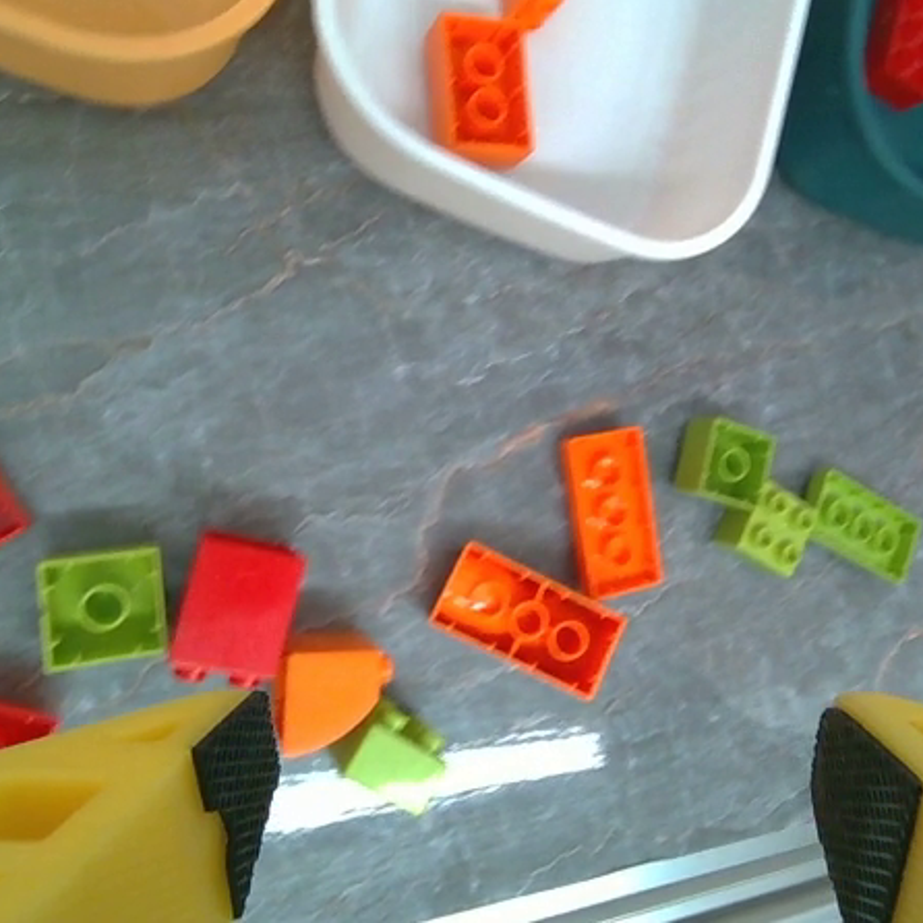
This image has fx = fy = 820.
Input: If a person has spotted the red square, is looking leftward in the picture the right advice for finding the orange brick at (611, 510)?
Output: No.
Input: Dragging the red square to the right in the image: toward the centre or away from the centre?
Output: Toward the centre.
